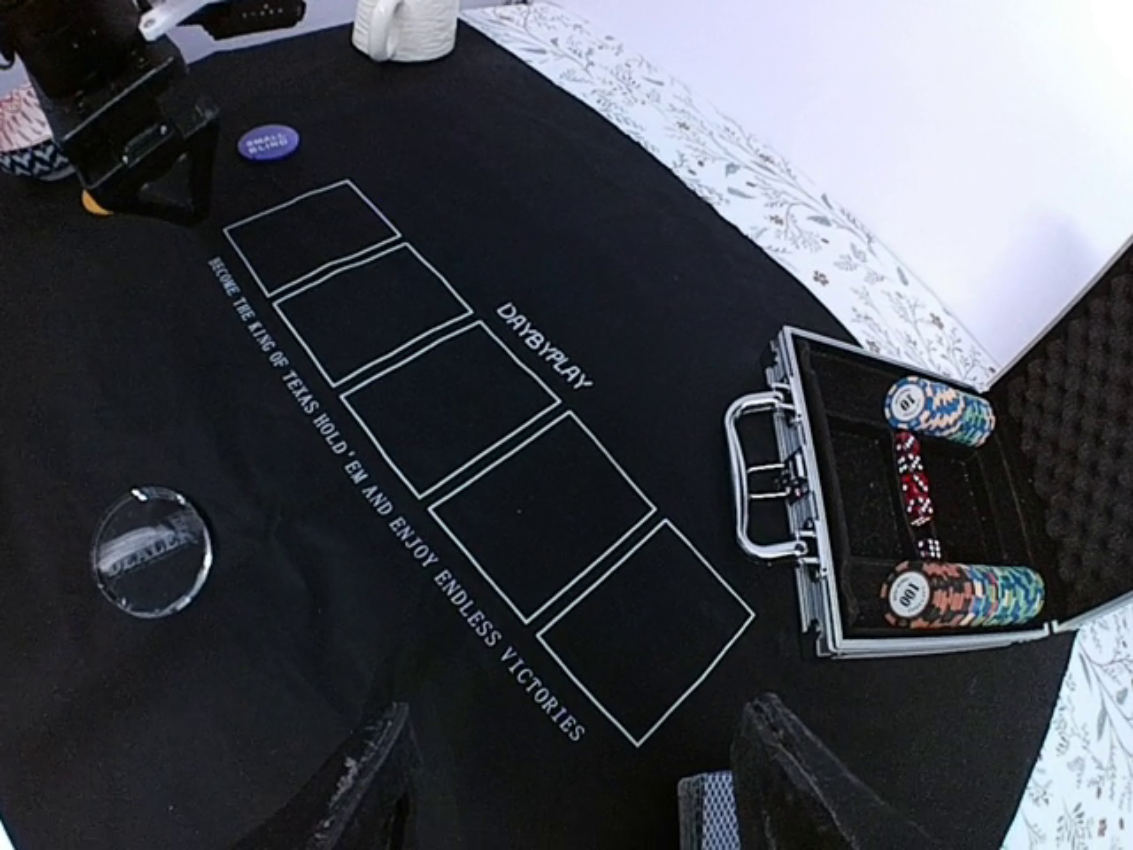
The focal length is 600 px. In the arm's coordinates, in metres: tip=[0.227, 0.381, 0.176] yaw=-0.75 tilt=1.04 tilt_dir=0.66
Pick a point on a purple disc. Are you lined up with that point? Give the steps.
Purple disc: pixel (269, 142)
Going straight down, the gripper lands at: (477, 752)
Error right in the image ≈ -0.186 m
Error up in the image ≈ 0.374 m
Image right, in the arm's axes = (cos(yaw), sin(yaw)) = (cos(-0.75), sin(-0.75)) = (0.732, -0.682)
Image up, in the arm's axes = (-sin(yaw), cos(yaw)) = (0.682, 0.732)
Move = error right × image right + error up × image up = -0.186 × (0.732, -0.682) + 0.374 × (0.682, 0.732) = (0.119, 0.401) m
Goal = tip + move = (0.227, 0.381) + (0.119, 0.401) = (0.346, 0.782) m
Distance to move = √(0.119² + 0.401²) = 0.418 m
Lined up (within 0.02 m)? 0.418 ≥ 0.02, so no
